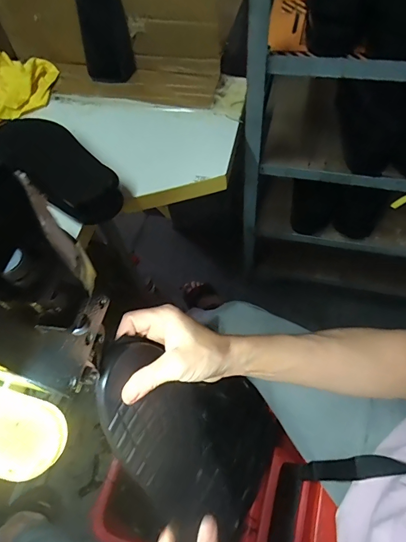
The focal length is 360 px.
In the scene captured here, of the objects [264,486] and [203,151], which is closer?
[203,151]

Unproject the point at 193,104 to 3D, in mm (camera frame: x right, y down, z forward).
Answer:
(-18, -314, 678)

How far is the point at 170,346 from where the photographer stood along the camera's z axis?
356mm

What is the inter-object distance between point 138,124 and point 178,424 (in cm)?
66.9

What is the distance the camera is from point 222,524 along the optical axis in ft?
2.71

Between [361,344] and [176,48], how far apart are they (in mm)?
634

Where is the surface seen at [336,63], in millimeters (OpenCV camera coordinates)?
(197, -305, 522)

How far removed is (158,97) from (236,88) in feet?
0.49

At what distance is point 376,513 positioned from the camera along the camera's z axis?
1.288 feet

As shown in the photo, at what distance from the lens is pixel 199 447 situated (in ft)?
2.82

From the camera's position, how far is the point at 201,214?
1.26m

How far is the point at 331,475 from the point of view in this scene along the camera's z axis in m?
0.49

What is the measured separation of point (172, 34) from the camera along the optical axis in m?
0.68

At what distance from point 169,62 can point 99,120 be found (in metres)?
0.18

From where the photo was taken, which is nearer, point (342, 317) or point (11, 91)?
point (11, 91)

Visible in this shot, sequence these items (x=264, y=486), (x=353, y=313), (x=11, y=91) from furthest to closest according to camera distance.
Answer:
(x=353, y=313) → (x=264, y=486) → (x=11, y=91)

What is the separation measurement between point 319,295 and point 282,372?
0.78 meters

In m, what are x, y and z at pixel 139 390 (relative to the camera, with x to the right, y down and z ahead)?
(-0.057, 0.107, 0.335)

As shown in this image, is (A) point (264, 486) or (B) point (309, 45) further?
(A) point (264, 486)

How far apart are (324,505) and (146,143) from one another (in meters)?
0.71

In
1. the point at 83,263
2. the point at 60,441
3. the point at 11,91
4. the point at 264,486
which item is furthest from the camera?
the point at 264,486

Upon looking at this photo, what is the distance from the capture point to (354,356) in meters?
0.39

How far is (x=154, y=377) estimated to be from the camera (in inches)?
13.42
